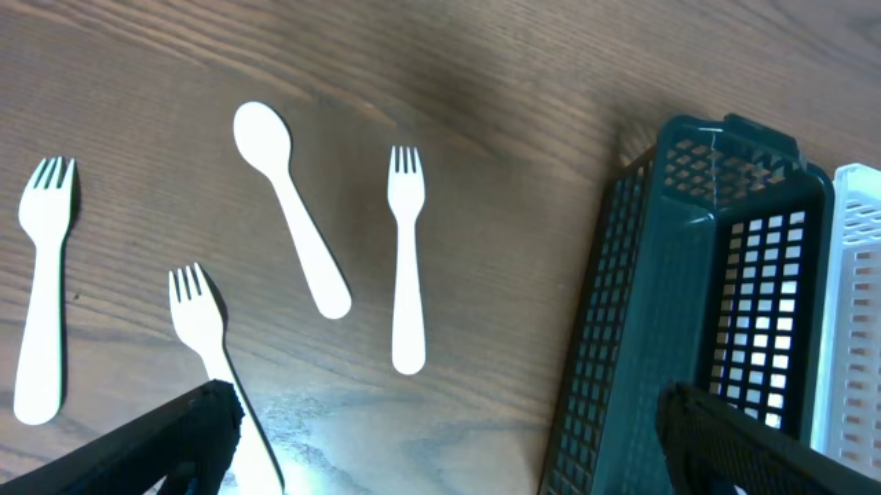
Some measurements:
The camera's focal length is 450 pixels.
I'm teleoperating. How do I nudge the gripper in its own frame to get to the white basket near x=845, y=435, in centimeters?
In the end effector's own frame, reaching the white basket near x=845, y=435 takes a move of 31.3 cm right, 21.1 cm down and 17.6 cm forward.
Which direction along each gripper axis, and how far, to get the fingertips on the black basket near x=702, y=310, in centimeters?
Go 20.3 cm right, 12.5 cm down and 22.2 cm forward.
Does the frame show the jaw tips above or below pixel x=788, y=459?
The jaw tips appear above pixel x=788, y=459 in the frame.
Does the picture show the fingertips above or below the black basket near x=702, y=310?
In the picture, the fingertips are below the black basket near x=702, y=310.
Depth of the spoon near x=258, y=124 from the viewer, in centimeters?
Depth: 30.7 cm.
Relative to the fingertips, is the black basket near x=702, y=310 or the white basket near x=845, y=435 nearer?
I'd say the black basket.
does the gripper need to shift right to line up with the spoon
no
